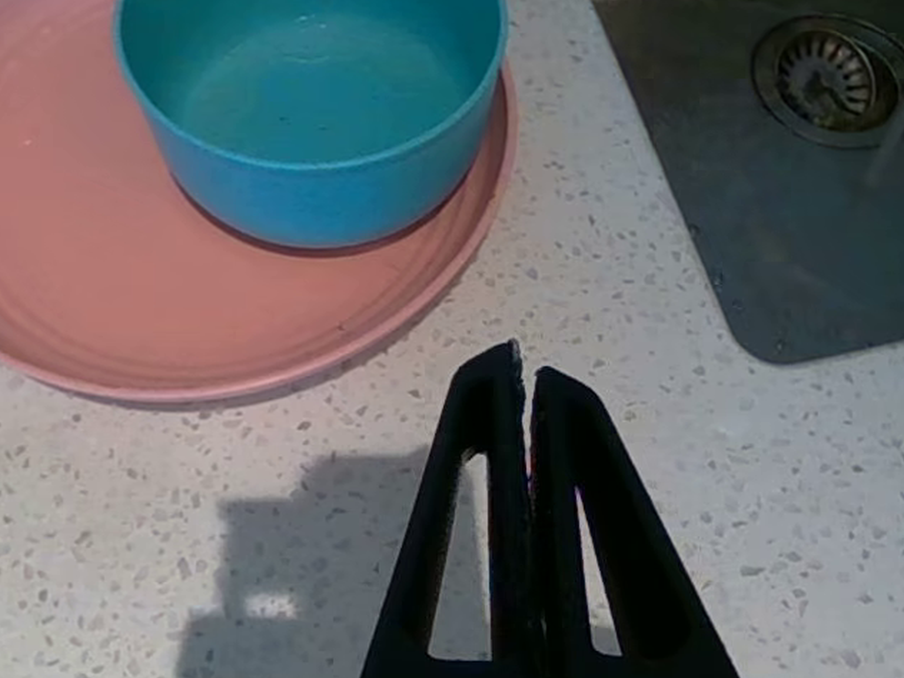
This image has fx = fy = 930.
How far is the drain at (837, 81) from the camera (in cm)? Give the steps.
Physical span ≈ 10.1 cm
Opposite edges: (761, 39), (892, 111)
Span in pixels = √((892 − 761)² + (111 − 39)²) = 149 px
Distance = focal length × physical span / span in pixels = 930 × 10.1 / 149 = 63.0 cm
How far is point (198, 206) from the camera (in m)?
0.303
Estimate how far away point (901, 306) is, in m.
0.556
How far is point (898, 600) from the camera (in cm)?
25.7
